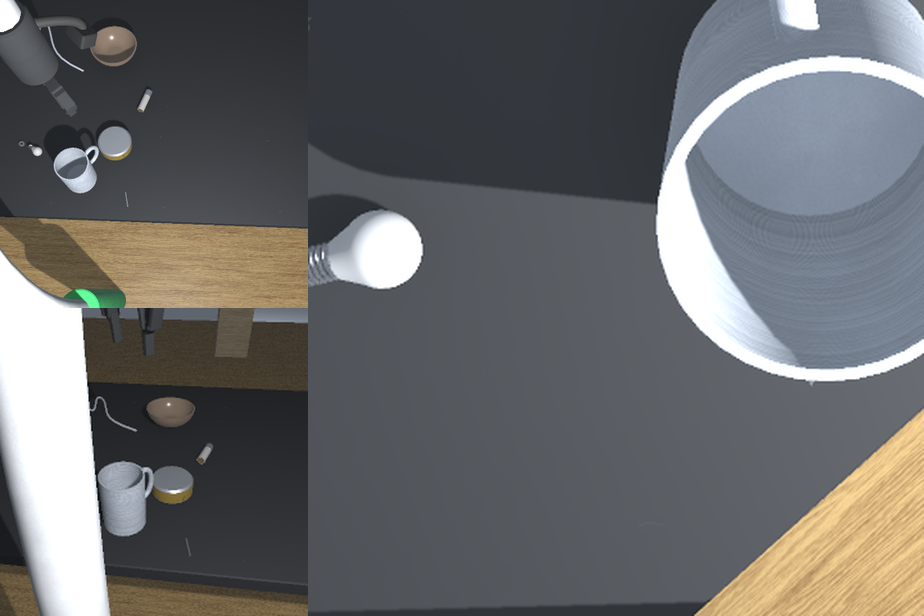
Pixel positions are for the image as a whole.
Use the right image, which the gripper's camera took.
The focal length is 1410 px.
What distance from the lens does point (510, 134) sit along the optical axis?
422 mm

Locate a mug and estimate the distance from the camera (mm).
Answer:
(823, 172), 414 mm

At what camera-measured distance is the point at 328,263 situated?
0.426 meters

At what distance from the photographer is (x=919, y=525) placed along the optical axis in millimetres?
1203

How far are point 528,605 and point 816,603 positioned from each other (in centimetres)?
79.7

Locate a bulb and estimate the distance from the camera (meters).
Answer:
[362,252], 0.417 meters

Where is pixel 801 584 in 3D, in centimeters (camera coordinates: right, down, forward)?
(16.4, 24.5, 123.8)

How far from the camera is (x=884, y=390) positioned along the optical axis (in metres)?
0.447

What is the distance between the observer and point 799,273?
37.9 cm

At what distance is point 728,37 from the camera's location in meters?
0.347

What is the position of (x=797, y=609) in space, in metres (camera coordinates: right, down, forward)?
(0.163, 0.271, 1.250)

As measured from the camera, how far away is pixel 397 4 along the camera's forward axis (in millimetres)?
409

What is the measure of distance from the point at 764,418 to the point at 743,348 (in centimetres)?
13.1

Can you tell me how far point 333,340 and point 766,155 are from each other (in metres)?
0.150

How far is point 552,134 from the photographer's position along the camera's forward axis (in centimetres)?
42.1
